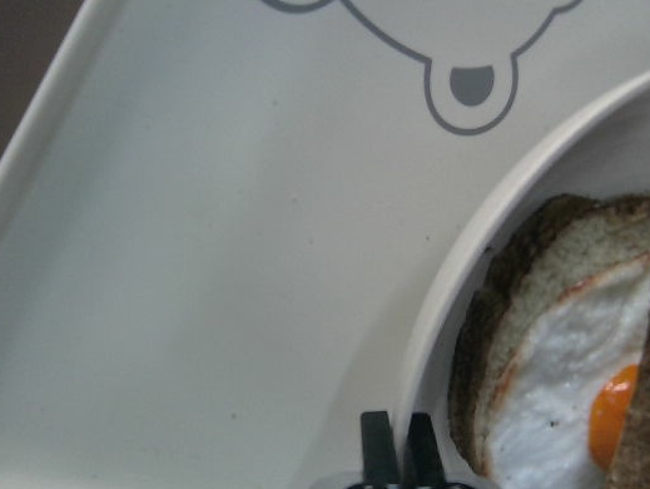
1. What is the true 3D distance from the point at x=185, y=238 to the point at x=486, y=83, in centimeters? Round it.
11
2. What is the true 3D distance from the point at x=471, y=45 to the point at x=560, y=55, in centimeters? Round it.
4
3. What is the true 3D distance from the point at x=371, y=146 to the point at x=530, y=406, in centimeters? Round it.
9
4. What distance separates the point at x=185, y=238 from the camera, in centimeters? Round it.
17
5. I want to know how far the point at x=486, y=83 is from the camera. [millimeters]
189
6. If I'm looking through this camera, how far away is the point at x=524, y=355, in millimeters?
158
